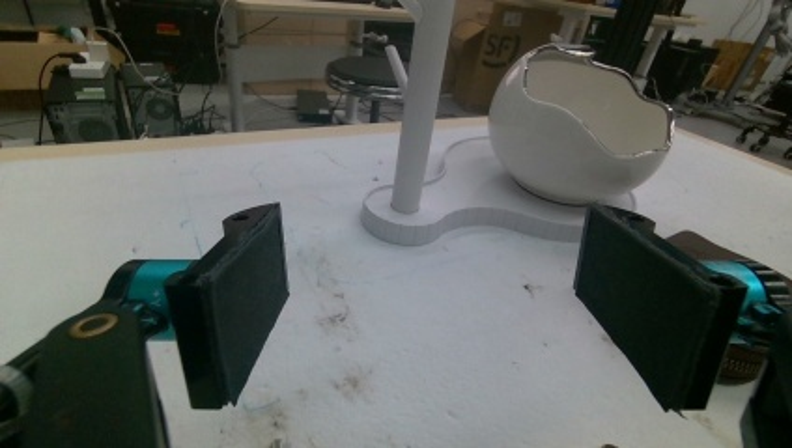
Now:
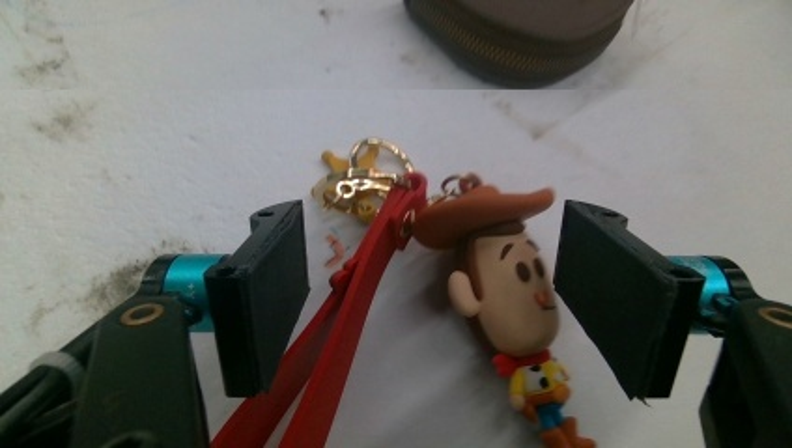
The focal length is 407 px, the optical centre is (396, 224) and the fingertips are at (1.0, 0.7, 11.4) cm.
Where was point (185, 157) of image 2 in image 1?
[450, 432]
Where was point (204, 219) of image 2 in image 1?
out of view
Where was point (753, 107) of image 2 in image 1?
out of view
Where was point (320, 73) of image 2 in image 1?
[539, 347]
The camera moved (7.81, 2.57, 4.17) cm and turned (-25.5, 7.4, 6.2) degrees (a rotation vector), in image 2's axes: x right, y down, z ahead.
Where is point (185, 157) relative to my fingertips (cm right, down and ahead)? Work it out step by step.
In image 1: (450, 432)
Lens distortion: small
Without the rotation = (450, 432) rotated by (25.5, -7.4, -6.2) degrees = (404, 231)
Disparity in x = 404 - 185 = 219 px
Pixels from centre = 404 - 396 = 8 px
Depth = (focal length * move right - pixels from centre * move ahead) / disparity = (407 * 7.81 - 8 * 4.17) / 219 = (3178.67 - 33.36) / 219 = 3145.31 / 219 = 14.4 cm
Right of the camera = (x - centre x) * depth / focal length = (185 - 396) * 14.4 / 407 = -7.5 cm
Down from the camera = (y - centre y) * depth / focal length = (157 - 224) * 14.4 / 407 = -2.4 cm
Offset = (right, down, depth) - fingertips = (-7.5, -2.4, 14.4) - (1.0, 0.7, 11.4) = (-8.5, -3.1, 3.0) cm
Between the fingers? no
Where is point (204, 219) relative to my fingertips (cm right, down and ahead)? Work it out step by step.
In image 1: out of view, so can't triangulate
Depth ≈ 13.0 cm
Right of the camera = (x - centre x) * depth / focal length = (204 - 396) * 13.0 / 407 = -6.1 cm
Down from the camera = (y - centre y) * depth / focal length = (219 - 224) * 13.0 / 407 = -0.2 cm
Offset = (right, down, depth) - fingertips = (-6.1, -0.2, 13.0) - (1.0, 0.7, 11.4) = (-7.1, -0.9, 1.6) cm
Between the fingers? no
